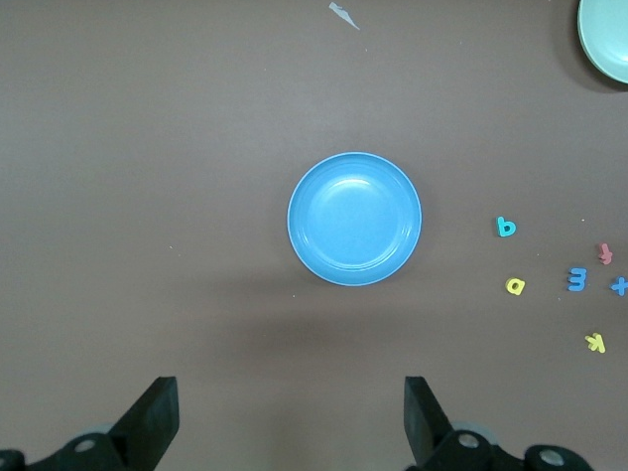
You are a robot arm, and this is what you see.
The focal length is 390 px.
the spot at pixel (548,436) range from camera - 25.0 in.
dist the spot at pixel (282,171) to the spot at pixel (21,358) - 20.6 in.
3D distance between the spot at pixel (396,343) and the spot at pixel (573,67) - 19.3 in.
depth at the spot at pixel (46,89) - 22.2 in.
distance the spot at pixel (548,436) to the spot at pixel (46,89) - 38.0 in.
